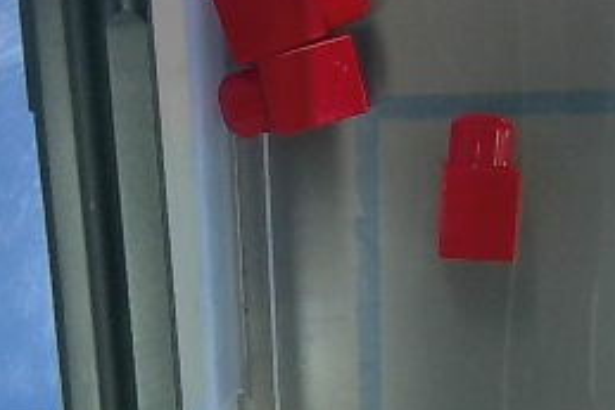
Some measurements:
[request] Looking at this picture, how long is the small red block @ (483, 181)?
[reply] 5.7 centimeters.
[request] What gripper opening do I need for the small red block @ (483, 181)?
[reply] 3.1 centimeters.
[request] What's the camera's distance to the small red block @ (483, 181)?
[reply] 43.6 centimeters.
